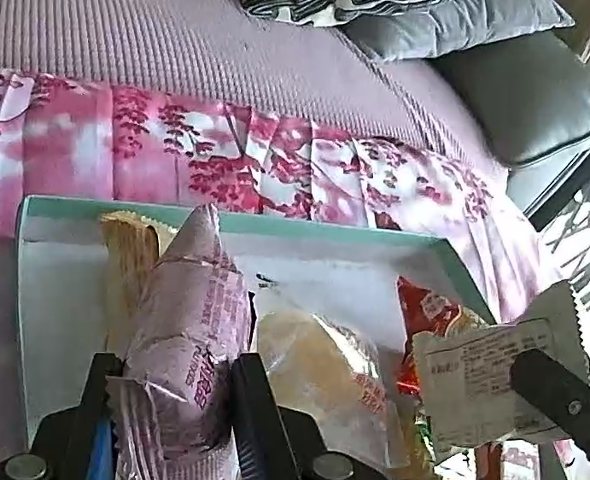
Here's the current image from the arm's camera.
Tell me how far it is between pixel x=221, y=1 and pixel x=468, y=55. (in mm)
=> 403 millimeters
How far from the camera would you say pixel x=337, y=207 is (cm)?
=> 38.8 centimeters
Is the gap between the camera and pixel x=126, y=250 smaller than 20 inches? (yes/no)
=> yes
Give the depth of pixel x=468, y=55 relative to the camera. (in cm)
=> 73.3 centimeters
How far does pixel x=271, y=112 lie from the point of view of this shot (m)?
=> 0.442 meters
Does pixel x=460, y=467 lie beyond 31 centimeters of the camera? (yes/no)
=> no
